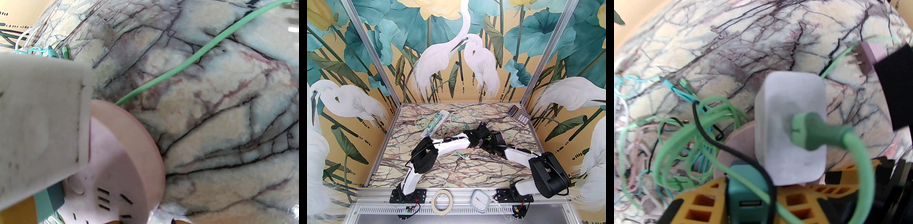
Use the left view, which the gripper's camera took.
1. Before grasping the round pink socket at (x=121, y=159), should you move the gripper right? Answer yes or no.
No.
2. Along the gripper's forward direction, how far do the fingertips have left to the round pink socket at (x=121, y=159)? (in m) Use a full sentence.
The fingertips would come level with the round pink socket at (x=121, y=159) after a forward move of 0.010m.
